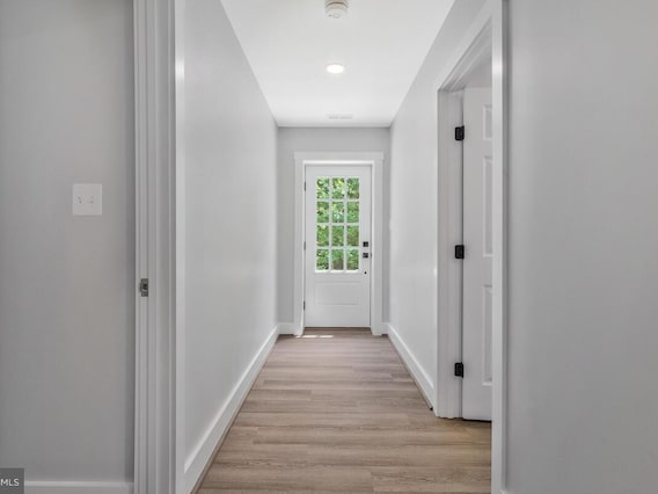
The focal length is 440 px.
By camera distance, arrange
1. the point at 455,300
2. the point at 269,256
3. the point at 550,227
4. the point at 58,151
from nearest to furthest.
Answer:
the point at 550,227
the point at 58,151
the point at 455,300
the point at 269,256

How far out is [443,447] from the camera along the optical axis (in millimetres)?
2371

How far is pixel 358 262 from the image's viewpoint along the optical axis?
17.9 feet

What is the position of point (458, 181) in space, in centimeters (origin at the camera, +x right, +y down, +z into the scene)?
(80, -41, 274)

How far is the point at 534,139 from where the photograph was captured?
58.9 inches

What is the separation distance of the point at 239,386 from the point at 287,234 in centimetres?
251

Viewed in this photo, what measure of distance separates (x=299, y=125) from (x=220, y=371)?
3.43m

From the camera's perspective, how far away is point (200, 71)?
6.74 feet

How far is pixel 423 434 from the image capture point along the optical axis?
2521 millimetres

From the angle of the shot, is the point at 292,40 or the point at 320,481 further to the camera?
the point at 292,40

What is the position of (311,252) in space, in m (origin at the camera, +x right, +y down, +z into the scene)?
(-0.23, 0.06, 5.43)

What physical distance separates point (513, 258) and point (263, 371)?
2586mm

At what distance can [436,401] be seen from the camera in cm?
280

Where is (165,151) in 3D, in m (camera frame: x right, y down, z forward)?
(-0.62, -0.36, 1.61)

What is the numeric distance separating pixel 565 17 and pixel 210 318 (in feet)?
6.22

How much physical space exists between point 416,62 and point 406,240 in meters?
1.52

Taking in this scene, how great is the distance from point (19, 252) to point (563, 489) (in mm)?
2072

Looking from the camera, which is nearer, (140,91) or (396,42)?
(140,91)

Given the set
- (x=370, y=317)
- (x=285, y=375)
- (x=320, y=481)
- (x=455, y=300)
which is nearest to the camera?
(x=320, y=481)

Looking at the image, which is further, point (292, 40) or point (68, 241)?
point (292, 40)

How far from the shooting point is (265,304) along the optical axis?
419 centimetres

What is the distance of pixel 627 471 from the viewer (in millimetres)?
1045

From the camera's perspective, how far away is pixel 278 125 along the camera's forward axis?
5089 mm
